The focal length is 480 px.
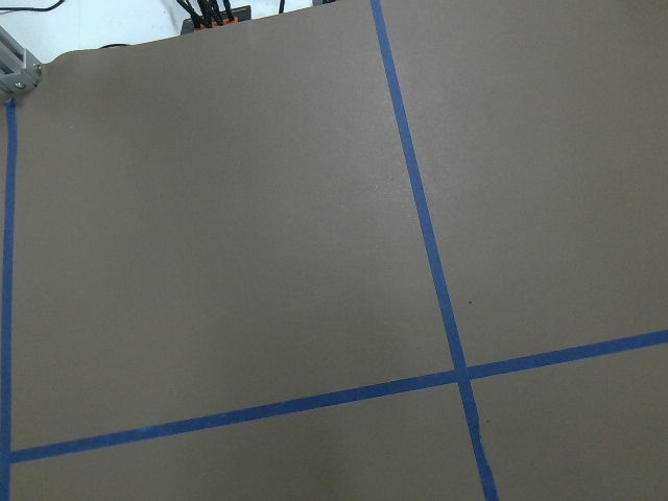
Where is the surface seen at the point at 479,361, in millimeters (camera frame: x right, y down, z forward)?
(119, 92, 395)

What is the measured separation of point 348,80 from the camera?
48.3 centimetres

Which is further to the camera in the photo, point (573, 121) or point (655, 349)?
point (573, 121)

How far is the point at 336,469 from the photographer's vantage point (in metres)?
0.38

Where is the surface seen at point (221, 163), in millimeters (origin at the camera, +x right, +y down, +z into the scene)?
(-110, -83, 470)

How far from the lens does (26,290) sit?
451 millimetres

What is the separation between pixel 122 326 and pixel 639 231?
18.12 inches

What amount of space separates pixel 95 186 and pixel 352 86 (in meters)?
0.27

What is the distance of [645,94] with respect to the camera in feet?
1.47

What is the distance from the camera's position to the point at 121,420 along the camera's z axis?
1.339 feet

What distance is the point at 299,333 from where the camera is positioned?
0.41 metres

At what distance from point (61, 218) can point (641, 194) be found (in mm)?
539

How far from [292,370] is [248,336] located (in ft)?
0.16

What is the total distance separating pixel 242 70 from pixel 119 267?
0.767ft

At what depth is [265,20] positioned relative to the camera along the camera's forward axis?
1.687 ft

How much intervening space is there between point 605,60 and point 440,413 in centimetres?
36.9

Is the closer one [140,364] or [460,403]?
[460,403]

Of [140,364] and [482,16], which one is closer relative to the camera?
[140,364]

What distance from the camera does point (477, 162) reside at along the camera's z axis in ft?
1.46

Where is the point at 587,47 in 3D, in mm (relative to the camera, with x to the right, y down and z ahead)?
(247, -197, 469)

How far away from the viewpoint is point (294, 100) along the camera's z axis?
48.2 centimetres

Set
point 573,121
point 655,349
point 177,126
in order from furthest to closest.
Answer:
1. point 177,126
2. point 573,121
3. point 655,349

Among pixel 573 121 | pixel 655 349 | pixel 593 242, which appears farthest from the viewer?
pixel 573 121
